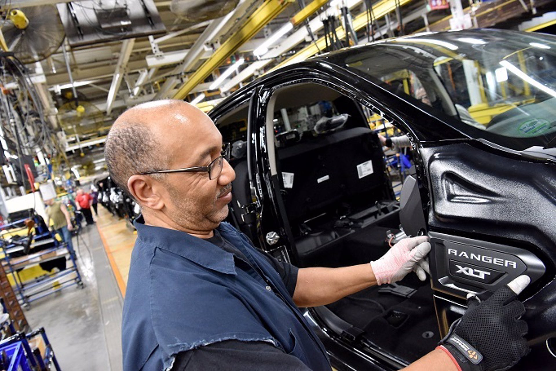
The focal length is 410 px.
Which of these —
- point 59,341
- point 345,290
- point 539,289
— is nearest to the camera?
point 539,289

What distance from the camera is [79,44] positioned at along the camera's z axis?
198 inches

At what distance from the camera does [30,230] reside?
5844mm

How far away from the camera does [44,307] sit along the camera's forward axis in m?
6.19

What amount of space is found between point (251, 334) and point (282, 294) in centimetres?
40

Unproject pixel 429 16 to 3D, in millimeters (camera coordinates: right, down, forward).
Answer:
(4641, -5160, 12406)

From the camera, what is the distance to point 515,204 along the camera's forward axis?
1112mm

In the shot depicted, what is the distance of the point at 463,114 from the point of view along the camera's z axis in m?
1.50

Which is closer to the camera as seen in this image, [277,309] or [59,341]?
[277,309]

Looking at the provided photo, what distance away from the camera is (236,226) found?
284 centimetres

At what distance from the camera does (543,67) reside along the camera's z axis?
1.72m

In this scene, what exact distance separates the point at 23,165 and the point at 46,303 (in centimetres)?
241

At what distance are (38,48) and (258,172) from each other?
4.63m

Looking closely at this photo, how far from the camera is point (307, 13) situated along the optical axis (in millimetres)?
5000

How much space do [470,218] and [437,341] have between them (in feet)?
3.58

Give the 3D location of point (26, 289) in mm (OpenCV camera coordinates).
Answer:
(-3903, 1618, 6289)

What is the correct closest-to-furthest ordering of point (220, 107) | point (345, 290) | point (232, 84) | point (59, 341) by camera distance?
1. point (345, 290)
2. point (220, 107)
3. point (59, 341)
4. point (232, 84)

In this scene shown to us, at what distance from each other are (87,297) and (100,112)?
6.88 m

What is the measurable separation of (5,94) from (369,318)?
5.38m

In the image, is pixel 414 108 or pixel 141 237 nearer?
pixel 141 237

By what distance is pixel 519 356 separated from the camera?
40.2 inches

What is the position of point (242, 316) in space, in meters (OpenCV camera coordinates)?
(-0.08, 0.30, 0.94)
